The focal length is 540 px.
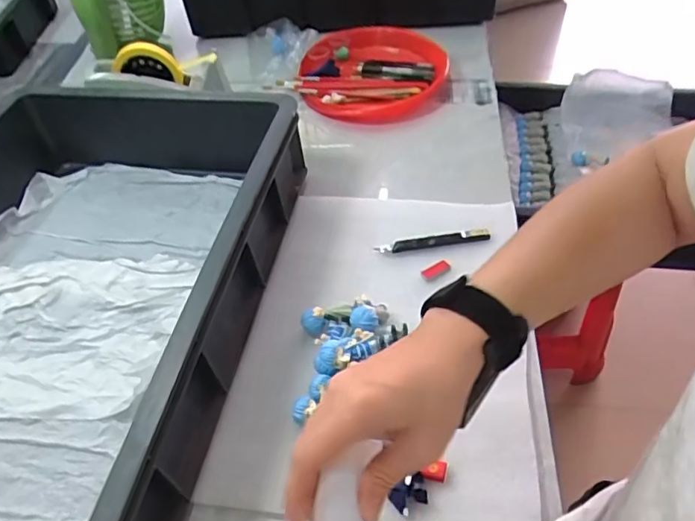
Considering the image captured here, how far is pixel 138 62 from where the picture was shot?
2.701 ft

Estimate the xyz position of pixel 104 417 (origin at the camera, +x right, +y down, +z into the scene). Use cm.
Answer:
(-23.7, 15.3, 52.7)

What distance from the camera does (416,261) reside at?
2.076ft

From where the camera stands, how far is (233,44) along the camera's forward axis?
102.2 centimetres

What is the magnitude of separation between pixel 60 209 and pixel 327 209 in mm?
375

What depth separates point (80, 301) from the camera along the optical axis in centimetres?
63.1

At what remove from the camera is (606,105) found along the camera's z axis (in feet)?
3.502

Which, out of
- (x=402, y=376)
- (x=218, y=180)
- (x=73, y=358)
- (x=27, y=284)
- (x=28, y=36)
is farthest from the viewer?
(x=28, y=36)

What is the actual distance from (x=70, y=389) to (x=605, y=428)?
1.122 meters

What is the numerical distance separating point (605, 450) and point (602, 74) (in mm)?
816

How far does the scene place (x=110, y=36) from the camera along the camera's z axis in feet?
2.910

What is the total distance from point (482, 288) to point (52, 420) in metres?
0.454

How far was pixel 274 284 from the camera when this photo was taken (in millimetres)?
621

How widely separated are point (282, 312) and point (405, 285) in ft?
0.471

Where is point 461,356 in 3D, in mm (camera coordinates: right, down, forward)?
(63, 53, 296)

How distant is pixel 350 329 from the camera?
547mm

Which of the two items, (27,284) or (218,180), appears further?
(218,180)

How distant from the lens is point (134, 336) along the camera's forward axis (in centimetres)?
59.1

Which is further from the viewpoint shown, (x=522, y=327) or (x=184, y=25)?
(x=184, y=25)

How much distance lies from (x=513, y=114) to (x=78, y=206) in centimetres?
81.4

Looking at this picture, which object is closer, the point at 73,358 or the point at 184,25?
the point at 73,358

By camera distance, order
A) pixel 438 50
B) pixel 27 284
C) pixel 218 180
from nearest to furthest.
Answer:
pixel 27 284
pixel 218 180
pixel 438 50

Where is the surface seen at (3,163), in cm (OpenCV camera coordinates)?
(-45.1, -12.7, 71.4)
